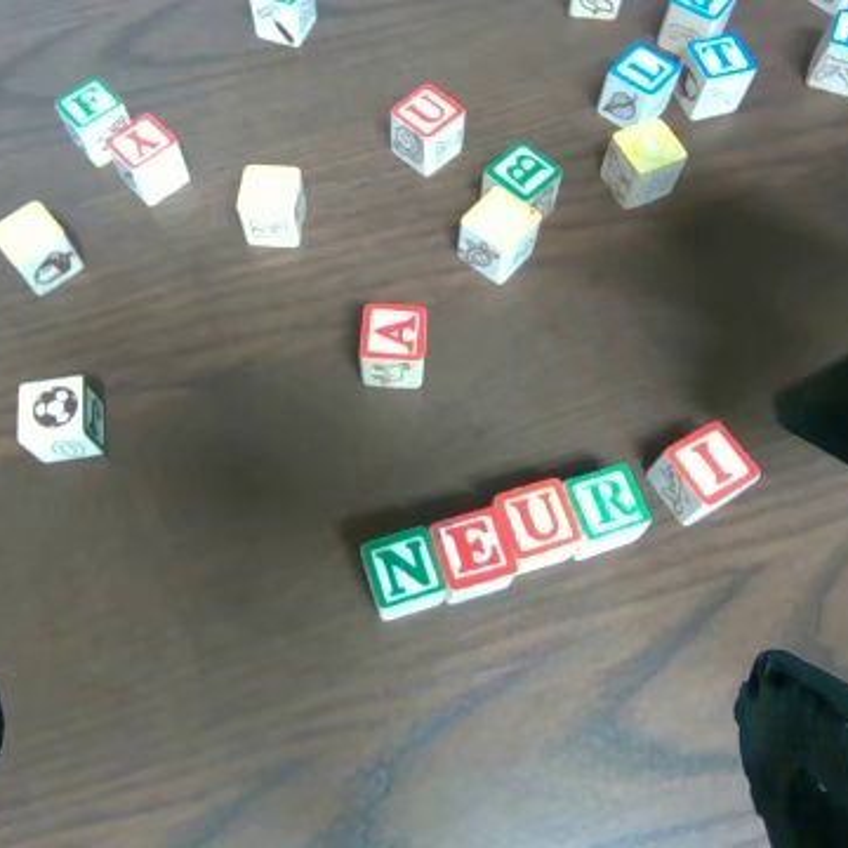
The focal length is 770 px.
Question: How far from the tips of my gripper is the block seen at [703, 472] in centimetres? Answer in a sentence.
Answer: The gap from the gripper tips to the block seen at [703, 472] is around 27.2cm.

Question: offset fingertips→the white cube seen at [641, 74], gripper frame, all three axes
(Unit: centimetres) Answer in a sentence.
Answer: To touch the white cube seen at [641, 74], the robot must shift its gripper 15.3cm to the right, 6.1cm up and 38.7cm forward.

